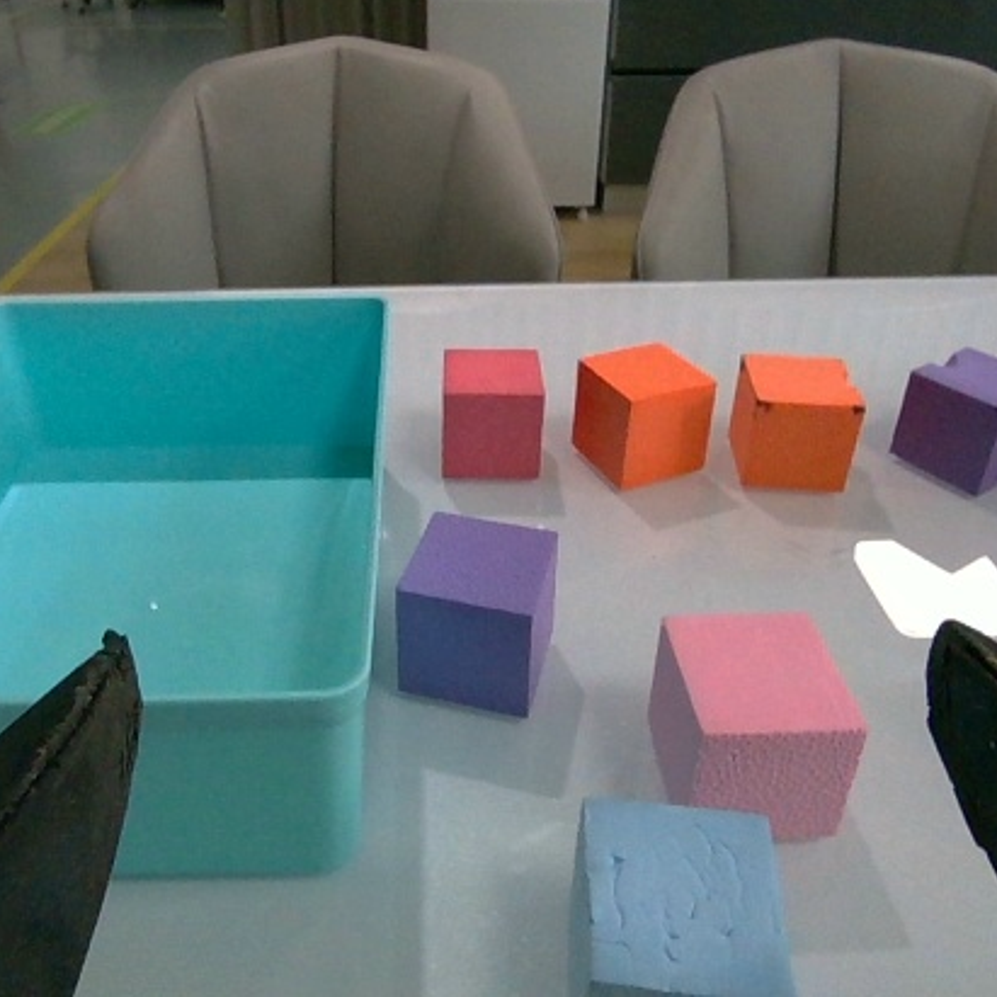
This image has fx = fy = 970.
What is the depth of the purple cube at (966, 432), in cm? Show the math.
Real size ≈ 7.9 cm
Opposite edges: (947, 482), (995, 358)
Size in pixels = √((995 − 947)² + (482 − 358)²) = 133 px
Distance = focal length × real size ÷ size in pixels = 970 × 7.9 ÷ 133 = 57.6 cm
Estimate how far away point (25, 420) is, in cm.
59.0
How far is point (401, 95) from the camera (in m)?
0.99
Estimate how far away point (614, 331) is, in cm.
77.3
